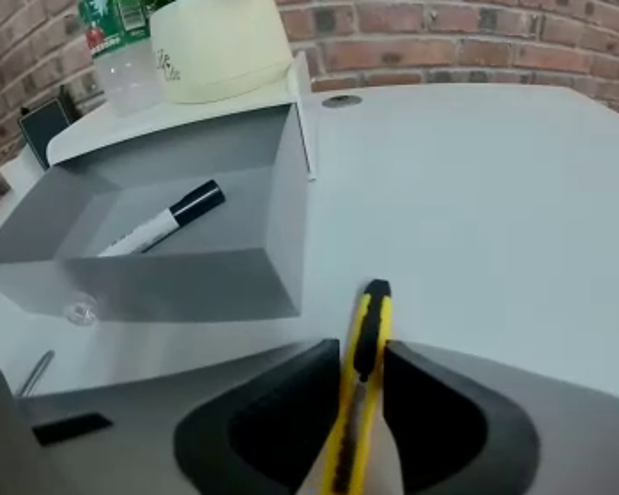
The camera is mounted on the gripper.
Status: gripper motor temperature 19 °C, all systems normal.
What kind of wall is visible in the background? The wall in the background is made of red brick.
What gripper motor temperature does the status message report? 19 °C
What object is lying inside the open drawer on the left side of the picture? A black and white marker
If I drew a straight line from the utility knife at x=354, y=405 to the point at x=152, y=280, how long would it be? approx. 10.6cm
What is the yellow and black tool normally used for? Cutting things
